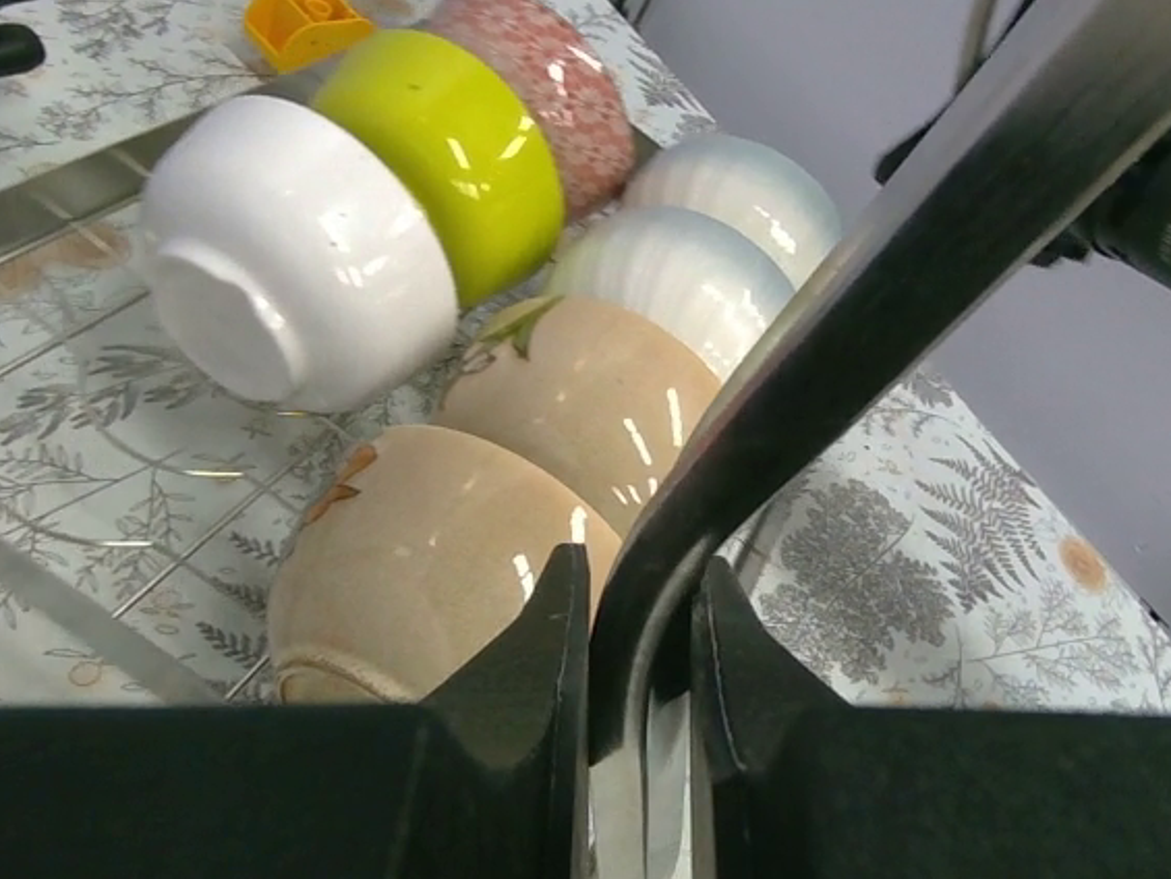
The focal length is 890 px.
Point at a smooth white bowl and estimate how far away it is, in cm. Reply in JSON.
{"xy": [295, 268], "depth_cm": 26.5}
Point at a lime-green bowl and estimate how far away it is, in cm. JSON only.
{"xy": [411, 92], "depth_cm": 29.9}
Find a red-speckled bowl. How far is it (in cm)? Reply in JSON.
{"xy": [492, 19], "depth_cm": 34.7}
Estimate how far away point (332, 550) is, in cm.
22.6
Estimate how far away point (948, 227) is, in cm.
6.6
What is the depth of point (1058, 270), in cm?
63.3
